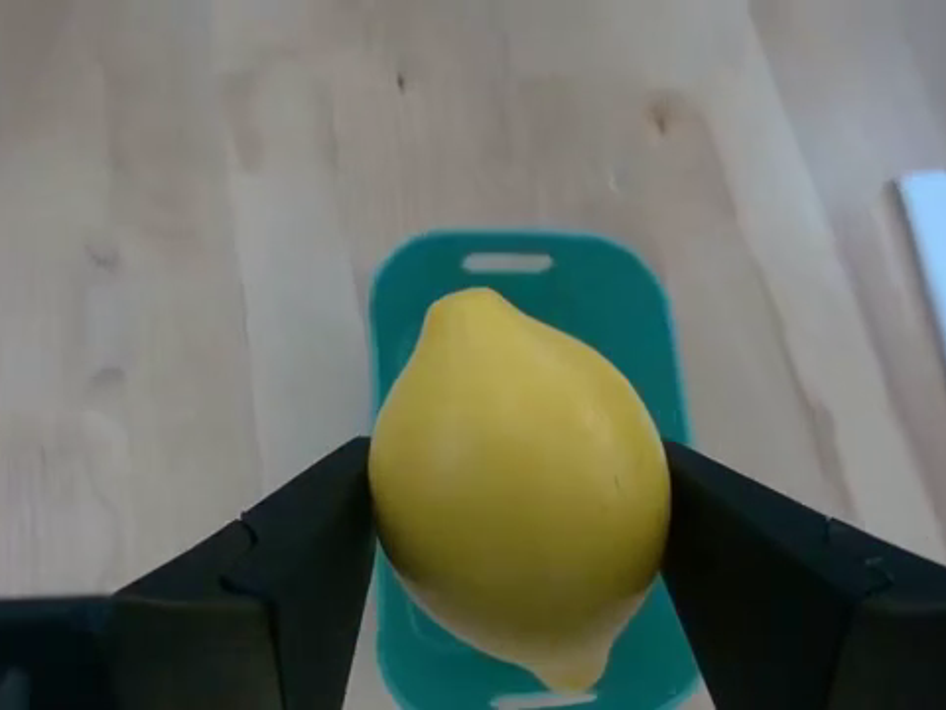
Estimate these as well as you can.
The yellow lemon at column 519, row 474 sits 3.4 cm from the gripper's fingertips.
